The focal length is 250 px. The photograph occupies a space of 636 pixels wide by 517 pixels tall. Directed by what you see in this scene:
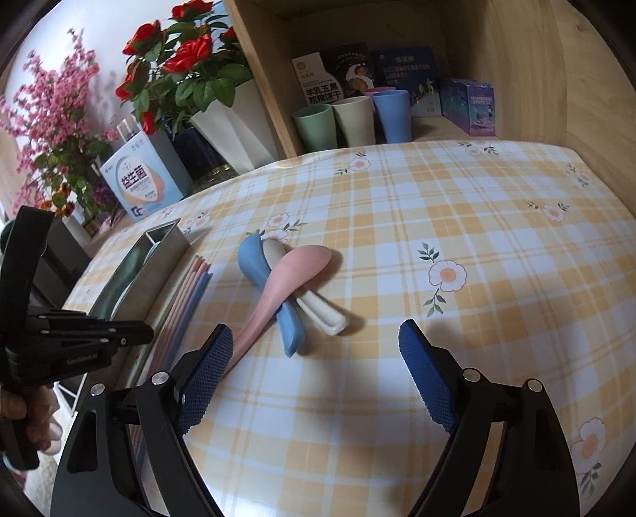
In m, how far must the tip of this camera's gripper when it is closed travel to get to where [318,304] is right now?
0.05

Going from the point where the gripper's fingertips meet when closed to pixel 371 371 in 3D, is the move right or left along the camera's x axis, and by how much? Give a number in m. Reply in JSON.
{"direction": "right", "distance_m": 0.033}

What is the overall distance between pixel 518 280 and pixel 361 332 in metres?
0.13

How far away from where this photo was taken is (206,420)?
135 mm

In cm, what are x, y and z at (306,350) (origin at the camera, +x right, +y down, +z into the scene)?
(-0.5, 5.8, 15.7)

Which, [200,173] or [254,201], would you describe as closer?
[254,201]

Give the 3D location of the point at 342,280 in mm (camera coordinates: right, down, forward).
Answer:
(22, 13, 191)

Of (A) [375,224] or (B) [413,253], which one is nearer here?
(B) [413,253]

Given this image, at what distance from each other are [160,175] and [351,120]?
1.634 feet

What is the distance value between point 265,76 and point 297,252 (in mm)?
288

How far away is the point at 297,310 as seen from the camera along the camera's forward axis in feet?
0.61

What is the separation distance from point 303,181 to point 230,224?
0.12 metres

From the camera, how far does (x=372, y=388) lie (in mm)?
127

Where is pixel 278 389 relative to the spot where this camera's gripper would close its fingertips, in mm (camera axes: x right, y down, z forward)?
(-24, 44, 13)

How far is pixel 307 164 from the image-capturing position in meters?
0.36

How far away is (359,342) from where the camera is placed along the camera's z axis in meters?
0.15

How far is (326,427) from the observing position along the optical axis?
11.7 centimetres

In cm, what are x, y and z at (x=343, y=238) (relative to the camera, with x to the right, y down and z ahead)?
(2.7, -2.4, 22.7)

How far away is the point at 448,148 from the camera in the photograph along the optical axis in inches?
12.03

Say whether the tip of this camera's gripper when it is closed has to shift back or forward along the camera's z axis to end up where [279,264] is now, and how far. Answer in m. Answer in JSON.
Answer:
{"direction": "forward", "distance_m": 0.062}

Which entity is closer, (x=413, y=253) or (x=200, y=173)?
(x=413, y=253)

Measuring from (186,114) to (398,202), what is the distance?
371mm

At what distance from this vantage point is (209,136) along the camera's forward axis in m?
0.38

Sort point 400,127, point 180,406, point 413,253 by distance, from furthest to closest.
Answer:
point 400,127 > point 413,253 > point 180,406

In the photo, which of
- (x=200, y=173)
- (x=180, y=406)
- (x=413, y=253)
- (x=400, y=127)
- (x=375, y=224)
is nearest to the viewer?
(x=180, y=406)

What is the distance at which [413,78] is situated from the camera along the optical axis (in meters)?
0.44

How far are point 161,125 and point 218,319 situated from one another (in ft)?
1.33
